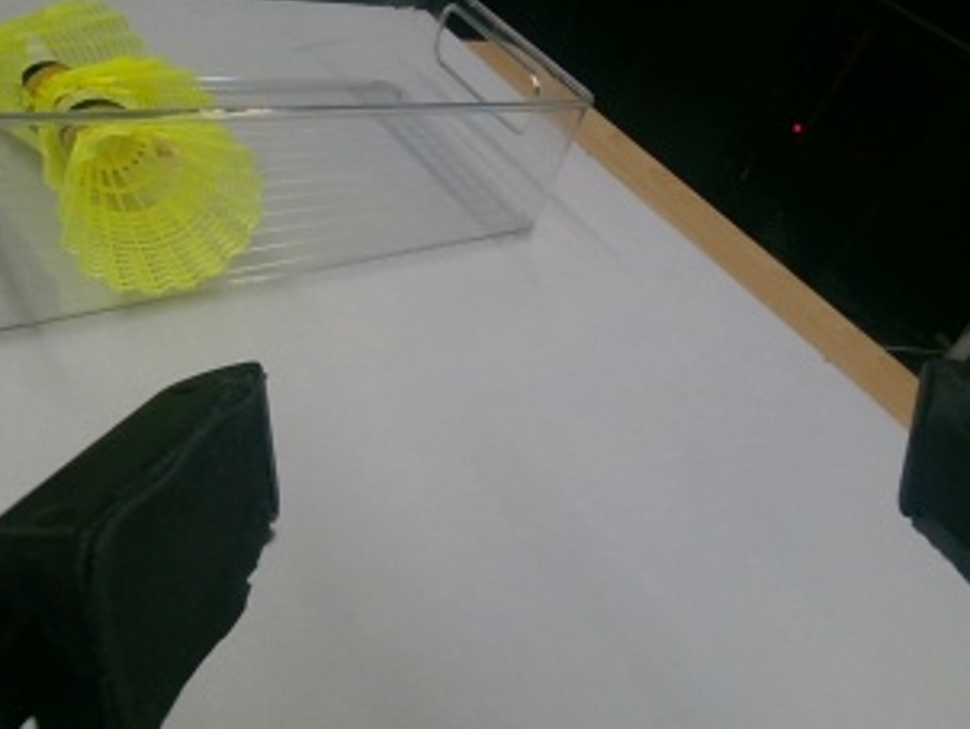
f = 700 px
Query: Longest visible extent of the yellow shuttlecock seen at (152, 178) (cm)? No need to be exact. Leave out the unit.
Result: 8
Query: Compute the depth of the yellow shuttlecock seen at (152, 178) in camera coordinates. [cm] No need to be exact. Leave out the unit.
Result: 22
